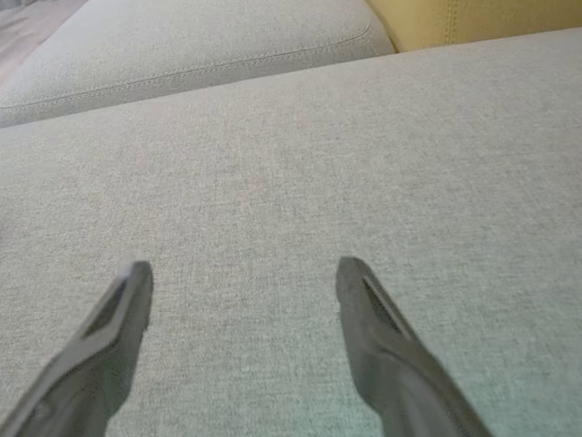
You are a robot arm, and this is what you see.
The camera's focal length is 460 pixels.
Q: Let me know the depth of the point at [541, 136]. Answer in metres.
A: 0.246
Q: Is the point at [399, 62] nearer than 0.74 meters to the camera or not? (Y/N)
A: Y
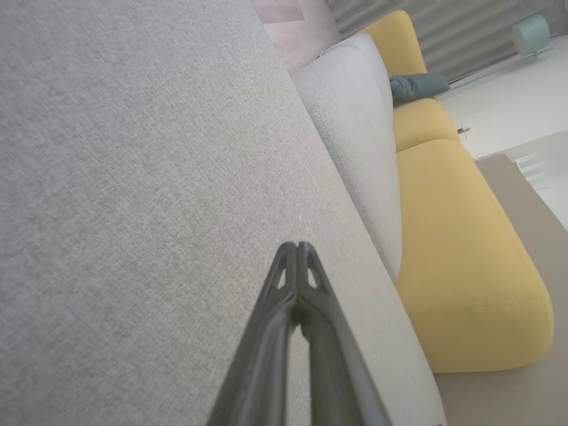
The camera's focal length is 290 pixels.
Q: Let me know the depth of the point at [510, 103]. Answer in metres.
A: 2.115
Q: Is the point at [22, 232] nearer than 0.04 meters to the camera or not? (Y/N)
A: N
